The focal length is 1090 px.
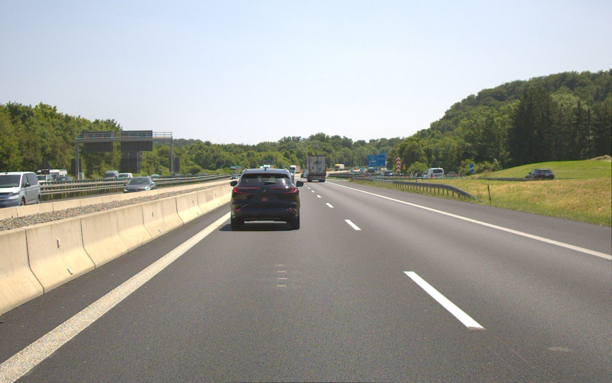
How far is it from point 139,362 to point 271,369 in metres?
1.10

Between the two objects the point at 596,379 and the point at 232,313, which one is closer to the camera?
the point at 596,379

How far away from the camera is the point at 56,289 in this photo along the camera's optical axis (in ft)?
44.7

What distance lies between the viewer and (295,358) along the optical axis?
347 inches

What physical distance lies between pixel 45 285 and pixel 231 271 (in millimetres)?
3853

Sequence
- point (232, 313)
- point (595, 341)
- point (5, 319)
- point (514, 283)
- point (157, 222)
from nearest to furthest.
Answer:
point (595, 341), point (5, 319), point (232, 313), point (514, 283), point (157, 222)

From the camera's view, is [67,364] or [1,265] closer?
[67,364]

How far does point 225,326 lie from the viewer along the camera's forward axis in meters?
10.6

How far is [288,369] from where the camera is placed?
8.39 meters

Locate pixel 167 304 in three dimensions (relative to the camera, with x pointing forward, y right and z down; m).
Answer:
(12.49, -1.56, 1.33)

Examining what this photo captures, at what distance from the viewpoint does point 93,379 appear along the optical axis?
7985 millimetres

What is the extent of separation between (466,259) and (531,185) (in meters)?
48.4

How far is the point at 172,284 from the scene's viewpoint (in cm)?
1468

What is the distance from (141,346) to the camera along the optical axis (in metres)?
9.44

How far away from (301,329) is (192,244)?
39.2 ft

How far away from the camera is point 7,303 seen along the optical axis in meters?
11.5

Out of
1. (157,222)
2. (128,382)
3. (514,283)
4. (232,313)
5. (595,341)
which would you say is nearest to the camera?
(128,382)

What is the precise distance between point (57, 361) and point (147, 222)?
14.4 meters

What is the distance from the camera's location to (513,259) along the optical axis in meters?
19.1

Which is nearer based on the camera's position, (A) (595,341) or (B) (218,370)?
(B) (218,370)

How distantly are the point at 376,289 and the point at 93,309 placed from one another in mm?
3944

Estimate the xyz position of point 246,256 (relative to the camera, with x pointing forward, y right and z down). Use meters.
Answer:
(19.15, -1.00, 1.20)

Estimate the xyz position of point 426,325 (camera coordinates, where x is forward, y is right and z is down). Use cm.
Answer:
(1084, 122, 135)
